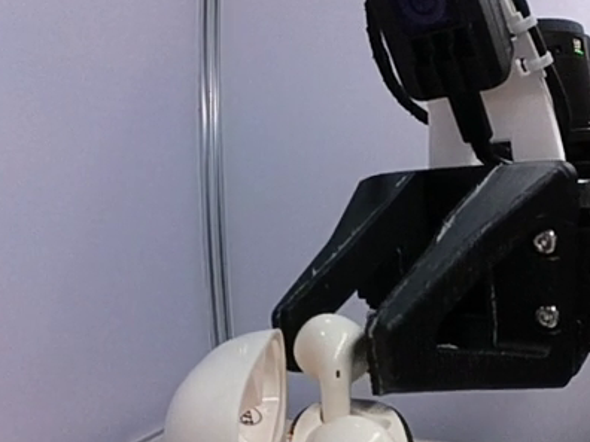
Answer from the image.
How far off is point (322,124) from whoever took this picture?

approximately 86.1 cm

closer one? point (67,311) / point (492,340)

point (492,340)

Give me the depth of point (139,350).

approximately 80.7 cm

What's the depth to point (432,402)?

approximately 78.0 cm

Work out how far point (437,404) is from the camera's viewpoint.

approximately 77.4 cm

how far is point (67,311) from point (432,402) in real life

approximately 57.1 cm

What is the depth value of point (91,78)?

approximately 73.8 cm

